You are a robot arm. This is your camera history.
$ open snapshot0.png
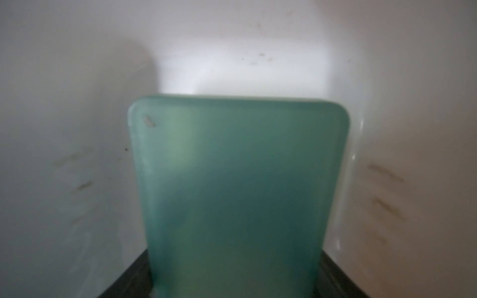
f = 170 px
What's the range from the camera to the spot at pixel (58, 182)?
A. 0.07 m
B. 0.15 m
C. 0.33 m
A. 0.07 m

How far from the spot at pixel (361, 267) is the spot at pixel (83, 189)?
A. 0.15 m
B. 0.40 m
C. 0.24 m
A. 0.15 m

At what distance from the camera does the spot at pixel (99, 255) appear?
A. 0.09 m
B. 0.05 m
A. 0.09 m

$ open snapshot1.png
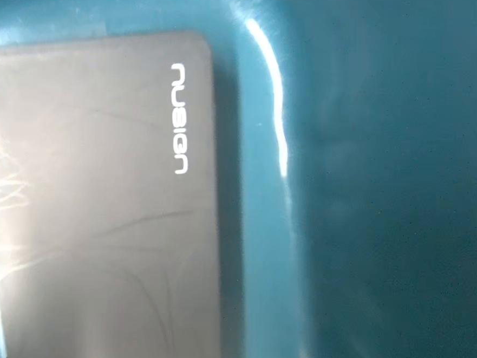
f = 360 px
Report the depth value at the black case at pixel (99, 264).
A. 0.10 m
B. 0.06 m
A. 0.10 m

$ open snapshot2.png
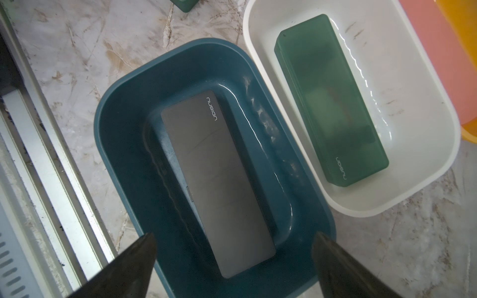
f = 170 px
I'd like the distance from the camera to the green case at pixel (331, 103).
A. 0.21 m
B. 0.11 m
A. 0.21 m

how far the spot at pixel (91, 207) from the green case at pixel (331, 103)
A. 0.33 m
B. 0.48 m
A. 0.33 m

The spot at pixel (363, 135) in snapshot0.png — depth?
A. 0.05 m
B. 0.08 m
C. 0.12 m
B. 0.08 m

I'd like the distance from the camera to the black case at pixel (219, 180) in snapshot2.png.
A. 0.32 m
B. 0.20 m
B. 0.20 m

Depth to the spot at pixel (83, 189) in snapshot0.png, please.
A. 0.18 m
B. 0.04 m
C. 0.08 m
C. 0.08 m

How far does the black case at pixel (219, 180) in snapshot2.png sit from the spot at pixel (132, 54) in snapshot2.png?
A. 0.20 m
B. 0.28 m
A. 0.20 m

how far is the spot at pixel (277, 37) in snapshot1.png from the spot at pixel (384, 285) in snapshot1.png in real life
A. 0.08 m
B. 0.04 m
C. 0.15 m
A. 0.08 m

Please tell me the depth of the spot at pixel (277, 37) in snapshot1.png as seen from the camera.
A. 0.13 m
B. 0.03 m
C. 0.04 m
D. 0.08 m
A. 0.13 m

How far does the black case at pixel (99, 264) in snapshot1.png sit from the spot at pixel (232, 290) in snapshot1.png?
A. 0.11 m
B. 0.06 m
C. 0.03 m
B. 0.06 m

